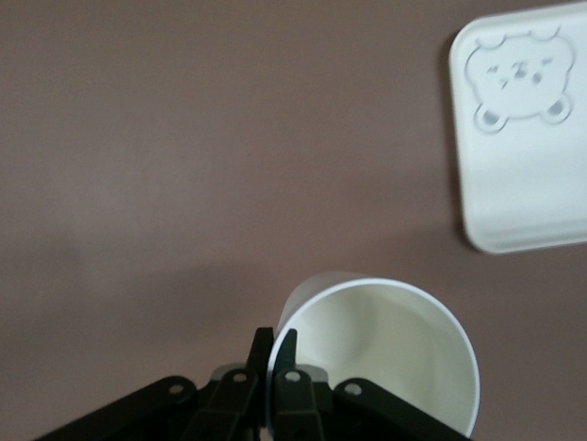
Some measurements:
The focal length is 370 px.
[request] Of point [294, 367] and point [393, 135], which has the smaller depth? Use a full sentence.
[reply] Looking at point [294, 367] and point [393, 135], the camera sits closer to point [294, 367].
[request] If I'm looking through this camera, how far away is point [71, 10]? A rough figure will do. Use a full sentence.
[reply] Point [71, 10] sits 353 millimeters from the camera.
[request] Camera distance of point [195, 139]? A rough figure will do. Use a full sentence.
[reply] The range from the camera to point [195, 139] is 362 millimeters.
